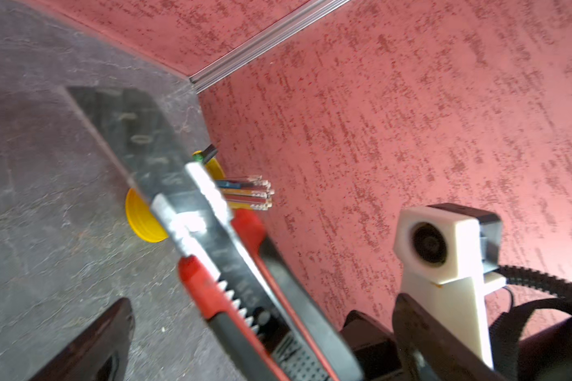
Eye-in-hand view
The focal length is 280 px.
Q1. Scanning this photo from bottom to top, which do you reach first, the utility knife at x=213, y=249 or the blade at x=124, y=131?
A1. the utility knife

Q2. If you reflected this image in a mirror held along its side edge, would the reflection show the utility knife at x=213, y=249 to the left or right of the blade at x=124, y=131?
A2. left

Q3. If you subtract the horizontal image position of the utility knife at x=213, y=249 from that of the blade at x=124, y=131, measured from the left edge, is the result positive?
A3. no

